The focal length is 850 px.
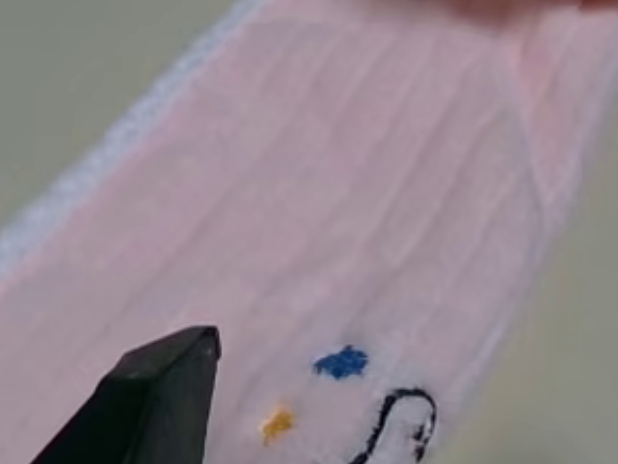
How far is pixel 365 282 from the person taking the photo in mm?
198

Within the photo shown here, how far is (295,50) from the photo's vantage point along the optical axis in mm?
254

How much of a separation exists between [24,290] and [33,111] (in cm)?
6.7

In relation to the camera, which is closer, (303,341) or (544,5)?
(303,341)

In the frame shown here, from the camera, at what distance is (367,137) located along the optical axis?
0.754 feet

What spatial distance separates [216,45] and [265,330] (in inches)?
4.11

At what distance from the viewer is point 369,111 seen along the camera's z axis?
23.6 cm

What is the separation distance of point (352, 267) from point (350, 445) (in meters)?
0.047

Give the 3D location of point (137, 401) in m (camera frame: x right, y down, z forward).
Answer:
(-0.019, 0.019, 0.095)

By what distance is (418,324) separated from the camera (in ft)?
0.627

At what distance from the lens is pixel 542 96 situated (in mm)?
240

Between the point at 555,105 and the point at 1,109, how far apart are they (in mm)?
158

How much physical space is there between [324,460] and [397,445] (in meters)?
0.016

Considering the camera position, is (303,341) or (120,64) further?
(120,64)

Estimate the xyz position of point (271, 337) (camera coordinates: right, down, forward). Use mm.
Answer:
(-8, 24, 190)

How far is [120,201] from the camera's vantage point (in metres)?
0.219

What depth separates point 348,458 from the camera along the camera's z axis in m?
0.168

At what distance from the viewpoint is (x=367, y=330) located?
19.0 centimetres

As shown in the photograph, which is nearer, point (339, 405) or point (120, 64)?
point (339, 405)

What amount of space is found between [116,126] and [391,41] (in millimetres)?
84

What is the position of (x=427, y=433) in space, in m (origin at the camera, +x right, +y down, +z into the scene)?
(0.025, 0.043, 0.176)
